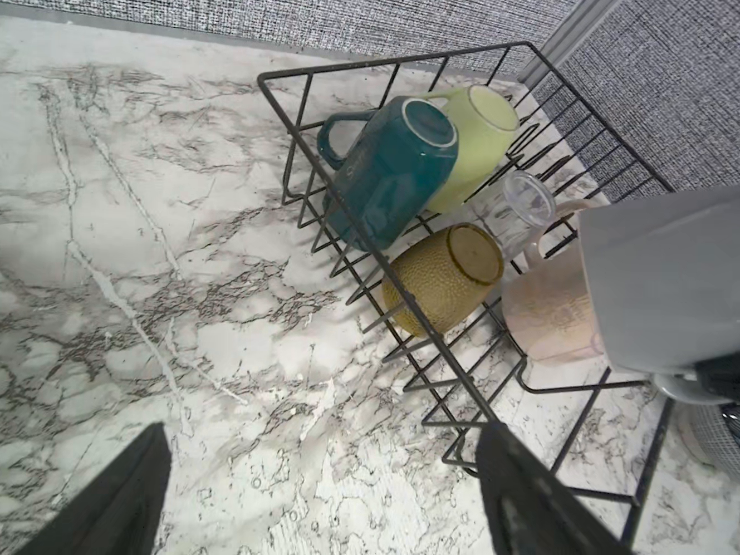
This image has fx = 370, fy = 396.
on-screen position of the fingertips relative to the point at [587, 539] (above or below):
Above
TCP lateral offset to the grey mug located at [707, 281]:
Right: 0.159m
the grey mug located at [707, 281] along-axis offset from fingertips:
0.064m
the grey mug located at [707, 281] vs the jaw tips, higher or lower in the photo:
Higher
